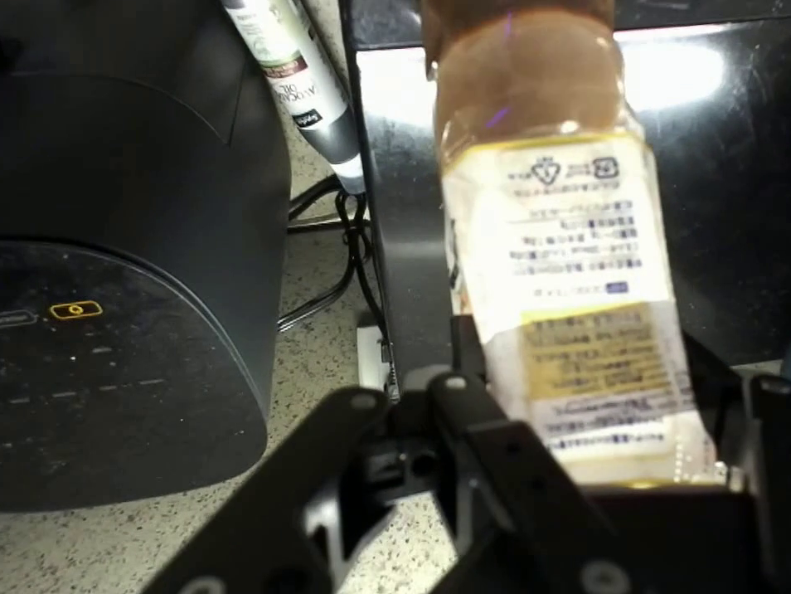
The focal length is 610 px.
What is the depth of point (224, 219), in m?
0.384
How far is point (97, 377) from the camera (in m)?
0.350
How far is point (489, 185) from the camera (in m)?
0.142
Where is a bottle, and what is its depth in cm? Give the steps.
Location: (312, 102)
Endpoints: (280, 102), (333, 71)
Apparent size = sqrt((333 - 280)^2 + (102 - 71)^2) = 61 px
True size ≈ 5.2 cm
Distance = focal length * true size / apparent size = 610 * 5.2 / 61 = 52.0 cm
